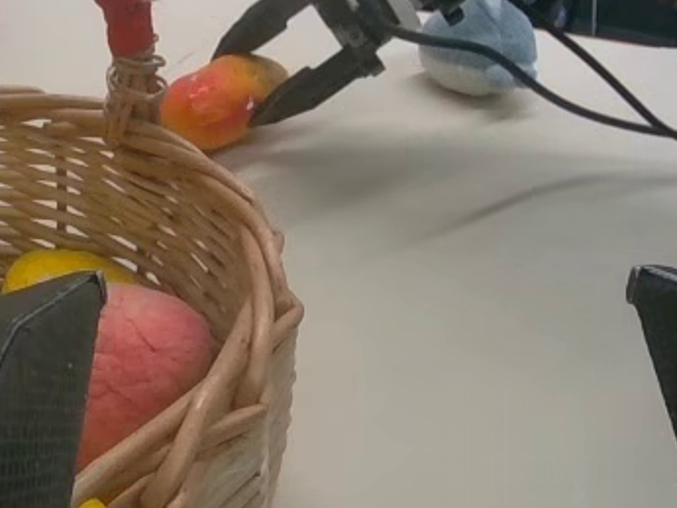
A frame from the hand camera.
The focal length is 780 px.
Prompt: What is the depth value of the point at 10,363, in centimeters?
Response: I'd estimate 7.1cm.

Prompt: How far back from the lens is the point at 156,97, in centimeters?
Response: 23.3cm, roughly.

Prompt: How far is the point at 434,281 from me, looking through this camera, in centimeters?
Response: 37.8cm.

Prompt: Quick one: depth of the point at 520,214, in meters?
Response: About 0.441m.

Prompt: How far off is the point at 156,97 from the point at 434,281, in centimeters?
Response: I get 18.7cm.

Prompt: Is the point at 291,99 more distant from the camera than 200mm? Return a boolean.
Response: true

